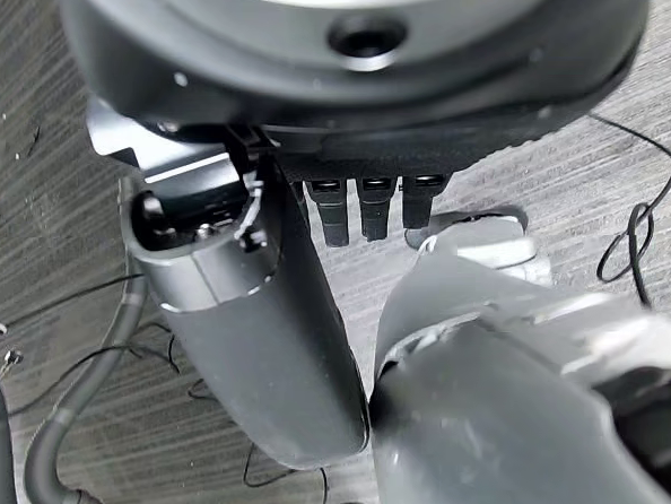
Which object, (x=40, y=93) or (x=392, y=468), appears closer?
(x=392, y=468)

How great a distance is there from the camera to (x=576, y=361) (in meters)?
0.09

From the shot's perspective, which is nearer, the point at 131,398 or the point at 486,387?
the point at 486,387

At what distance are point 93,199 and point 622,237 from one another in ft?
3.58

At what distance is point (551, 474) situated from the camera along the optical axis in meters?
0.07

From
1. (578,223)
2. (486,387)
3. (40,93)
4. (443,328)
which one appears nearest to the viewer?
(486,387)

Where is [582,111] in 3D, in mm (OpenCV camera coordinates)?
(46, -26, 65)

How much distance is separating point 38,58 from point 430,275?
42.62 inches

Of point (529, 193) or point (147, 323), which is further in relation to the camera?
point (147, 323)

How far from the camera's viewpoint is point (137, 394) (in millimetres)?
862

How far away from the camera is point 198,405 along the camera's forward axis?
32.35 inches

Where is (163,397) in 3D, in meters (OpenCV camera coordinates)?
(-0.439, 0.369, 0.844)

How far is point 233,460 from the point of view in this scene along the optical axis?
0.82m

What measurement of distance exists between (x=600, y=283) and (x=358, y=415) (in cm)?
65.1

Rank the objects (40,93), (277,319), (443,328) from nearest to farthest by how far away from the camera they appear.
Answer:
(277,319) < (443,328) < (40,93)

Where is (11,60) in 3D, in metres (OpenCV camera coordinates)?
(-0.796, -0.471, 0.830)

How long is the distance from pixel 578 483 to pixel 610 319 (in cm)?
4.3

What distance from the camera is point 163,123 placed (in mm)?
60

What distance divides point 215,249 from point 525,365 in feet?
0.29

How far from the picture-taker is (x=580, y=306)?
0.10 m

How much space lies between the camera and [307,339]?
0.08 m

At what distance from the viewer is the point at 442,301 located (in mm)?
159

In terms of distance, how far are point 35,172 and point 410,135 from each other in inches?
44.04
